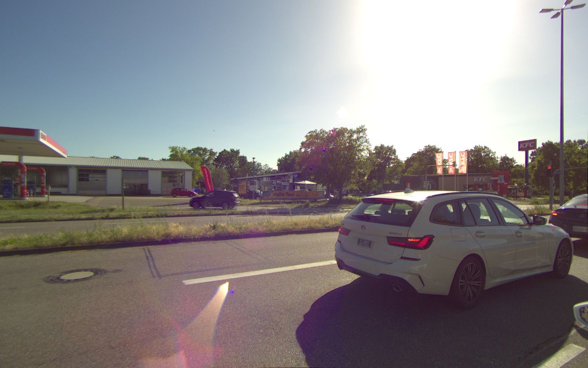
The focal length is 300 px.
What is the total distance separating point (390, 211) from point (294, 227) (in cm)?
631

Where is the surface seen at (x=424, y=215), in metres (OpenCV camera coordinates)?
(1.59, 0.35, 3.75)

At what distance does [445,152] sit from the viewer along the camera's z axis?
57480 mm

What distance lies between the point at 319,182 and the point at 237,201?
11779mm

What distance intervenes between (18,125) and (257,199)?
2191cm

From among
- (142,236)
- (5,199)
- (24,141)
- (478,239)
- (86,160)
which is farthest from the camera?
(86,160)

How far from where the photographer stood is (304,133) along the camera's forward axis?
35.1 metres

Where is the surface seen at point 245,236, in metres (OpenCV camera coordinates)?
(-1.49, 1.42, 8.80)

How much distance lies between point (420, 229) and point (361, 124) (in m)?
30.8

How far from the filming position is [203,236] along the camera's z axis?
8.39 m

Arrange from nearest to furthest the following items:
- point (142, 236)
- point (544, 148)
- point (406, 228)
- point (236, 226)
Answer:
point (406, 228), point (142, 236), point (236, 226), point (544, 148)

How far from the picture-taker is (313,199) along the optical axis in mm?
36513

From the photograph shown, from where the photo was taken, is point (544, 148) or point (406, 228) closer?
point (406, 228)

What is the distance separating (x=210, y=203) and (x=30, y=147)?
27.2 metres

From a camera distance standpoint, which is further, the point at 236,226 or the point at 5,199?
the point at 5,199

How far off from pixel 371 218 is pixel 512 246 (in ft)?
7.28

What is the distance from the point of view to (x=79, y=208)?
20810 millimetres

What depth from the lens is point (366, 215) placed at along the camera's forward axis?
13.5ft

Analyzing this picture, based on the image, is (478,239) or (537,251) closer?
(478,239)

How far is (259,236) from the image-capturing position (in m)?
9.21

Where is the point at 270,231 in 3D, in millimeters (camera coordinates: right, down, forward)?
(-797, 1370, 9419)

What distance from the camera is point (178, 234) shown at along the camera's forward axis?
8.19 meters

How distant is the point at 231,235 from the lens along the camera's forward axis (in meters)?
8.73
